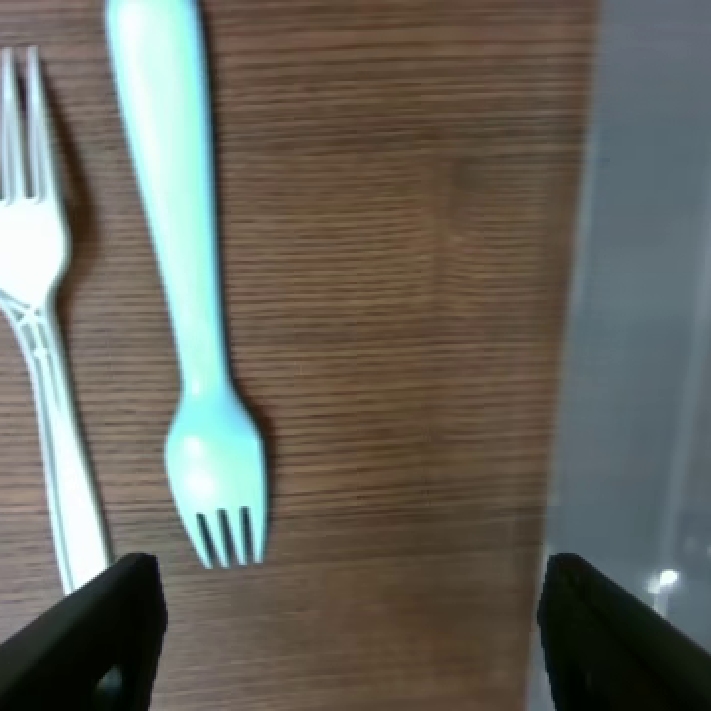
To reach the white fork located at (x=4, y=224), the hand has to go left.
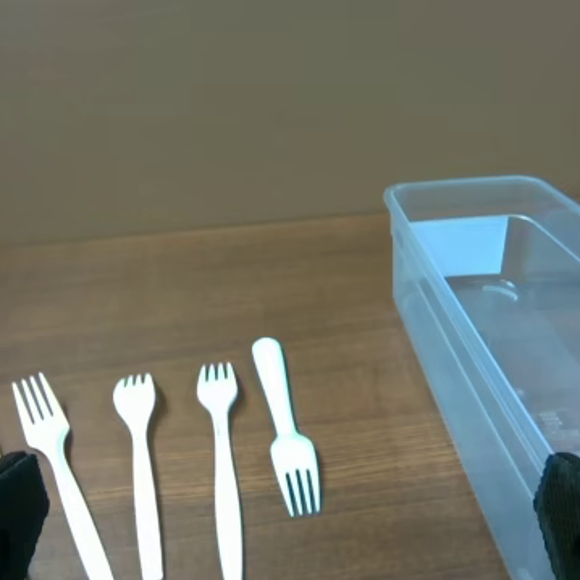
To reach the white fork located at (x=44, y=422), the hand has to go left.
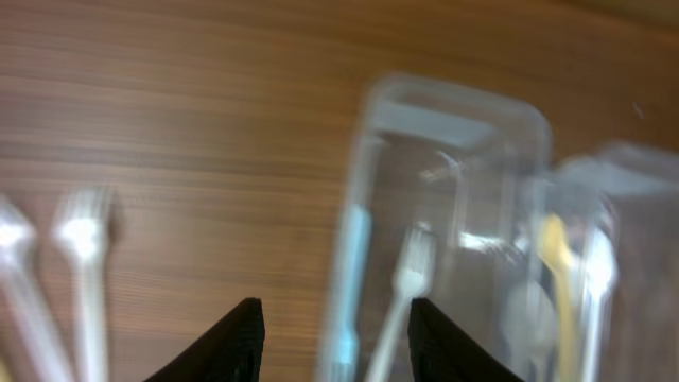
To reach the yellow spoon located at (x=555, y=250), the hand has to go right.
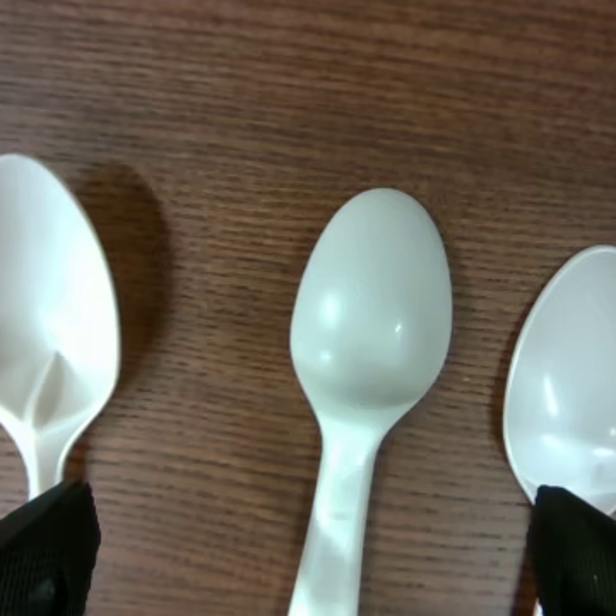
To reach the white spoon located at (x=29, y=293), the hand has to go left.
